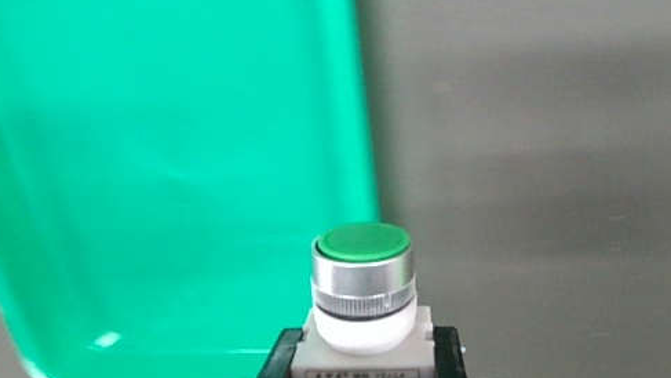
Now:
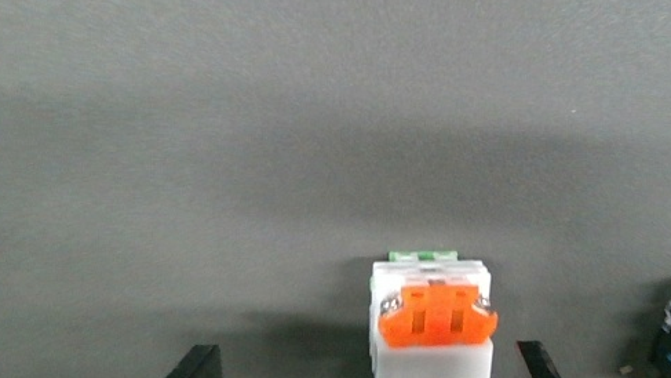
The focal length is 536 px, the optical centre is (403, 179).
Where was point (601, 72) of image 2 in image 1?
out of view
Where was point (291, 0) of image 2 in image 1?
out of view
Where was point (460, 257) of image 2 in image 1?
out of view
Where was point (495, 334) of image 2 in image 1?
out of view
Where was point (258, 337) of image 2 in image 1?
out of view
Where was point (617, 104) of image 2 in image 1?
out of view
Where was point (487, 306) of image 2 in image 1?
out of view
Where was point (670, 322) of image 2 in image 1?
out of view
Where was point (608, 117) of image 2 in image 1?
out of view
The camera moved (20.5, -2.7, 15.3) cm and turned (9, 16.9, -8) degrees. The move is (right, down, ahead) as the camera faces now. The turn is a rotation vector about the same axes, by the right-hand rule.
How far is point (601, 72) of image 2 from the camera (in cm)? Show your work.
In image 1: out of view, so can't triangulate
Depth by eye: about 18.0 cm
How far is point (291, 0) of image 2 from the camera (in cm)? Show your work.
In image 1: out of view, so can't triangulate
Depth by eye: about 16.1 cm
